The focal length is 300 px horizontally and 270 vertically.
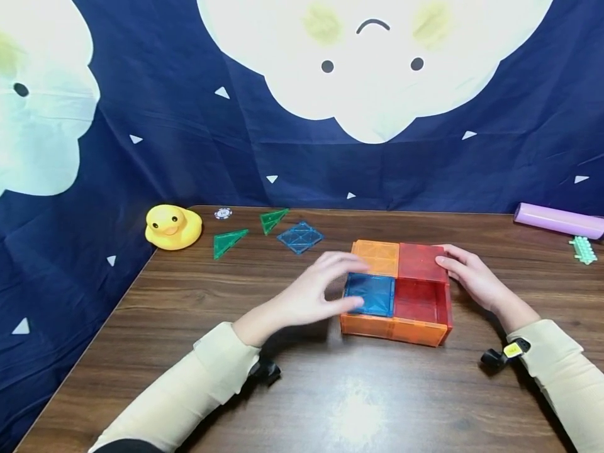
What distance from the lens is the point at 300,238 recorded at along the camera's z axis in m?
0.645

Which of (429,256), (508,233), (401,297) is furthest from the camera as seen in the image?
(508,233)

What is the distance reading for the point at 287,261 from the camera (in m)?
0.612

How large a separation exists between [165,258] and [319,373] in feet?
1.363

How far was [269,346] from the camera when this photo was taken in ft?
1.611

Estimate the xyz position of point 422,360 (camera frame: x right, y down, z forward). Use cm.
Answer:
(18.7, 23.0, 43.5)

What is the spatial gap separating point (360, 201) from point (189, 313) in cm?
42.8

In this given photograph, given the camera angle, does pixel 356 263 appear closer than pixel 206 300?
Yes

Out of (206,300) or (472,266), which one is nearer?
(472,266)

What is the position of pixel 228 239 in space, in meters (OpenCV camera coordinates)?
(-0.157, 0.033, 0.677)

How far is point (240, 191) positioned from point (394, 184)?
1.172ft

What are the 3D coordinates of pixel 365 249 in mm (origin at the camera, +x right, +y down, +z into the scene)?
(110, 44, 503)

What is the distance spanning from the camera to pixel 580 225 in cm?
52.6

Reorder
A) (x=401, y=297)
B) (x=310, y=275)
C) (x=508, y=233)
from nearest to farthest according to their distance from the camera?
(x=310, y=275) < (x=401, y=297) < (x=508, y=233)

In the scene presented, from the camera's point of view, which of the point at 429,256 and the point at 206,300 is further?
the point at 206,300

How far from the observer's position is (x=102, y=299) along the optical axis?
60.0 centimetres

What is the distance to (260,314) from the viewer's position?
40.3 centimetres

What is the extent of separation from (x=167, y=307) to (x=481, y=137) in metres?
0.670

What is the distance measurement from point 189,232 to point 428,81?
55.9cm

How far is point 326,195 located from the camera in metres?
0.677

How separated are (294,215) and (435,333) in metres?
0.418

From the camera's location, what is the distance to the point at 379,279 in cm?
46.1

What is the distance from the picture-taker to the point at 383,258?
0.481 metres
